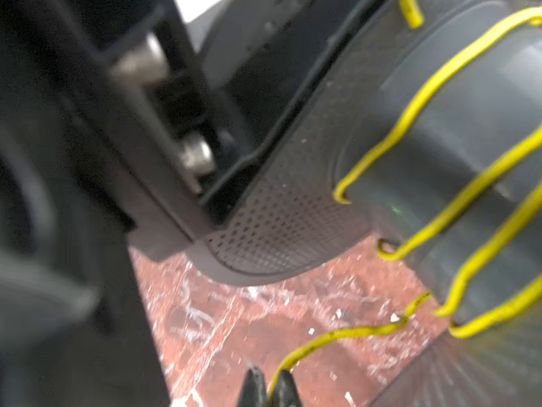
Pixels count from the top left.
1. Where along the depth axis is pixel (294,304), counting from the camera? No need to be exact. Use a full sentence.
The camera depth at pixel (294,304) is 31 centimeters.
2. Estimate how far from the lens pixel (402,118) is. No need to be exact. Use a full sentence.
Seen from the camera, pixel (402,118) lies at a depth of 10 centimeters.
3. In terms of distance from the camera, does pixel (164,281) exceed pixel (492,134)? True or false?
true
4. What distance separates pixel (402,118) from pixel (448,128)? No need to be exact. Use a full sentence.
Measured point to point, pixel (402,118) and pixel (448,128) are 1 centimeter apart.
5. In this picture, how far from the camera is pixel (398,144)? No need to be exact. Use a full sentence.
The distance from the camera to pixel (398,144) is 10 centimeters.
